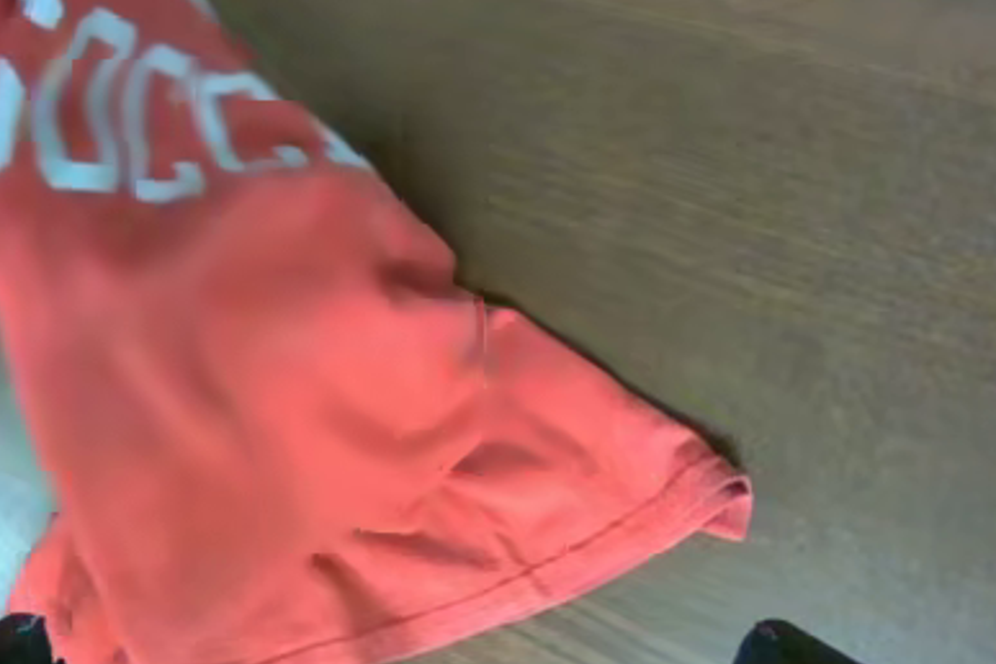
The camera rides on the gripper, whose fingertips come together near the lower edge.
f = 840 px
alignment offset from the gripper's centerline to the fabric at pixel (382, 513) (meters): left 0.007; down 0.137
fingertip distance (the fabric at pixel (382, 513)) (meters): 0.261
